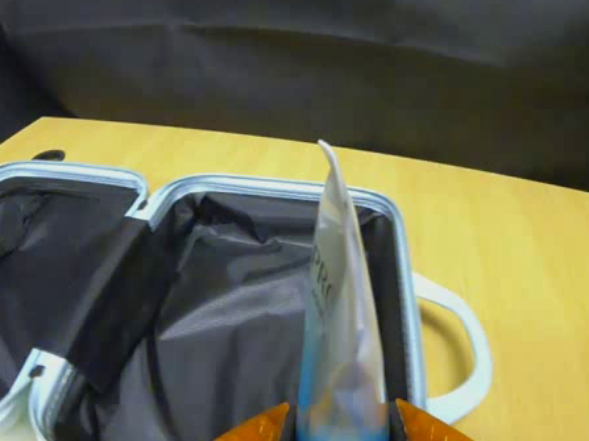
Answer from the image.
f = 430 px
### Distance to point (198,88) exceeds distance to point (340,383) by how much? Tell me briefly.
Depth-wise, point (198,88) exceeds point (340,383) by 47.2 cm.

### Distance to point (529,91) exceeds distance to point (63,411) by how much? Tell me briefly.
Depth-wise, point (529,91) exceeds point (63,411) by 28.9 cm.

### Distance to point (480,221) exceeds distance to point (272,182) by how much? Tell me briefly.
Depth-wise, point (480,221) exceeds point (272,182) by 7.6 cm.

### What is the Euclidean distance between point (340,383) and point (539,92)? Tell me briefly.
The straight-line distance between point (340,383) and point (539,92) is 55.7 cm.

